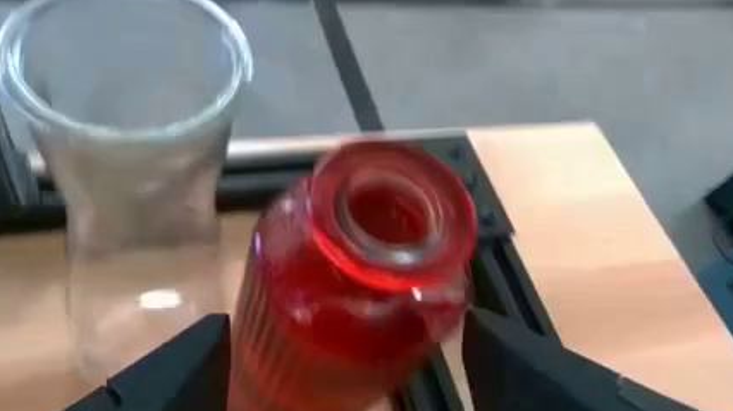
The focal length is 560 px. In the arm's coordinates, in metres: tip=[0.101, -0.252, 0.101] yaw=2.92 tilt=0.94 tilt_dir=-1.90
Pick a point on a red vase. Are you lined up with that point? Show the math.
Red vase: pixel (363, 301)
Going straight down, the gripper lands at: (350, 334)
Gap right in the image ≈ 0.001 m
Gap up in the image ≈ 0.004 m
Image right, in the arm's axes = (cos(yaw), sin(yaw)) = (cos(2.92), sin(2.92)) = (-0.976, 0.220)
Image up, in the arm's axes = (-sin(yaw), cos(yaw)) = (-0.220, -0.976)
Move = gap right · image right + gap up · image up = 0.001 · (-0.976, 0.220) + 0.004 · (-0.220, -0.976) = (-0.002, -0.004) m
New position = tip + move = (0.101, -0.252) + (-0.002, -0.004) = (0.099, -0.256) m
Distance to move = √((-0.002)² + (-0.004)²) = 0.004 m
Lined up (within 0.02 m)? 0.004 < 0.02, so yes
